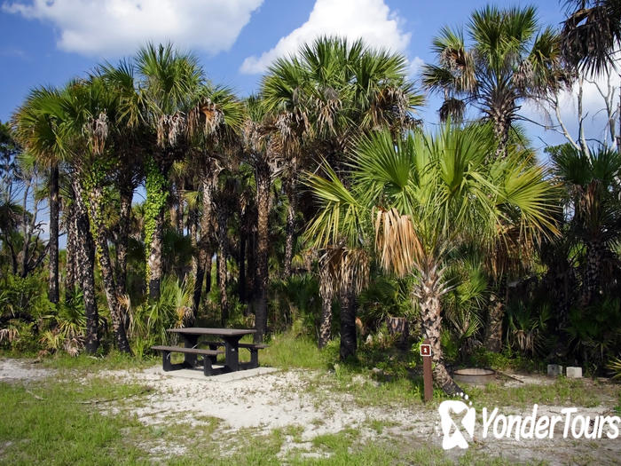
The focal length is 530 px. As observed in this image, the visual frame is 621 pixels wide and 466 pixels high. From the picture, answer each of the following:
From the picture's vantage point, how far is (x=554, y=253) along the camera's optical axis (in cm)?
1217

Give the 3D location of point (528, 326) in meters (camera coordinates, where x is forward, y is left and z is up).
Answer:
(11.92, -4.89, -2.09)

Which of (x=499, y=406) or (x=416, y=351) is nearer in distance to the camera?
(x=499, y=406)

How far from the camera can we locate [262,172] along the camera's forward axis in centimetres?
1813

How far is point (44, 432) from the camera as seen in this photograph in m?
6.79

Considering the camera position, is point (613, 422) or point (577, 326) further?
point (577, 326)

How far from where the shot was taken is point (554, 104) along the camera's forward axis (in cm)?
1294

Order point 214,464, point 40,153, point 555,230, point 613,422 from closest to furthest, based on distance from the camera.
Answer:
point 214,464 < point 613,422 < point 555,230 < point 40,153

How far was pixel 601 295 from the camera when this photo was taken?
1154 centimetres

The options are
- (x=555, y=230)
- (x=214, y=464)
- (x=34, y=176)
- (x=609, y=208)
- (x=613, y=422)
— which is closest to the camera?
(x=214, y=464)

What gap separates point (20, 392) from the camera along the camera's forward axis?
941cm

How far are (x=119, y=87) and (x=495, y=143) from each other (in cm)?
913

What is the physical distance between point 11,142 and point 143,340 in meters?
21.8

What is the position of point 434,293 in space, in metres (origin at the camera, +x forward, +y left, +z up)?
(8.67, -2.03, -0.99)

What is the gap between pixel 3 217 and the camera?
73.4 feet

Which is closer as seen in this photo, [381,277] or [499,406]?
[499,406]

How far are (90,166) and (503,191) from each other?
32.3ft

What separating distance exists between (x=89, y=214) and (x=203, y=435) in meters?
8.28

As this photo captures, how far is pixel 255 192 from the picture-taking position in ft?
77.4

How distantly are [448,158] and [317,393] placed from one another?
465cm

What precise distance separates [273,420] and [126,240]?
387 inches

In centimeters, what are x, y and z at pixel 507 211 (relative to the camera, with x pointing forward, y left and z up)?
(934, -348, 37)

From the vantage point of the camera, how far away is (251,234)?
990 inches
